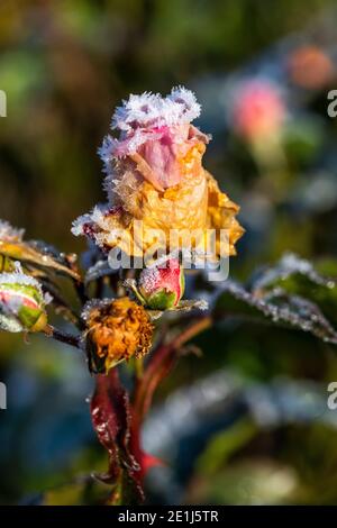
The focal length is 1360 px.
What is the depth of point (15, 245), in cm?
35.1
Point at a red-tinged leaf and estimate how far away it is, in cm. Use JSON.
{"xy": [116, 438], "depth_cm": 34.7}
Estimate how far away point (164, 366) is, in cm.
37.4
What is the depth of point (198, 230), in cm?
33.9
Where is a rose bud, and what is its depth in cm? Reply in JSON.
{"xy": [160, 181], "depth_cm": 32.9}
